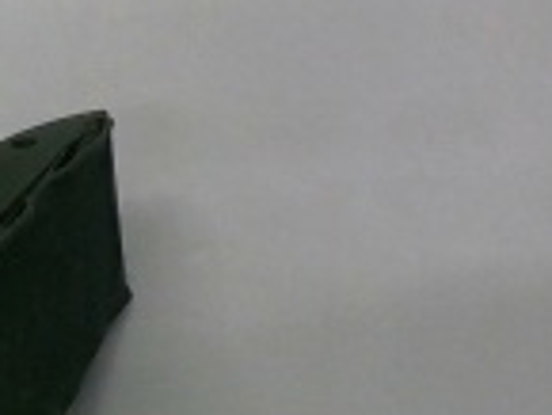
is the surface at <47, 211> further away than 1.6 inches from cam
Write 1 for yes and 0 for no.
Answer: 1
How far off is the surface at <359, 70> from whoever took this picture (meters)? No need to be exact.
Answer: ~0.16 meters
